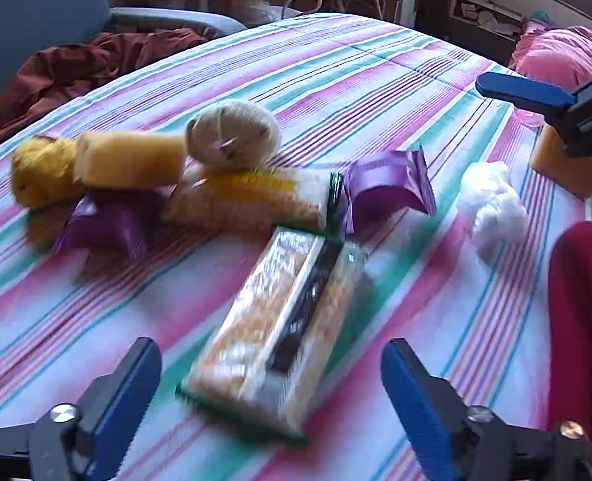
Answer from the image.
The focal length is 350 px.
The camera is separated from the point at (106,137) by 0.167 metres.
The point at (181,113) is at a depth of 0.300 metres.
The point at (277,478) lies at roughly 0.118 metres from the camera.
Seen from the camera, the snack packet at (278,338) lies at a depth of 0.140 metres.
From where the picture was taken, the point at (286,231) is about 0.184 metres away.
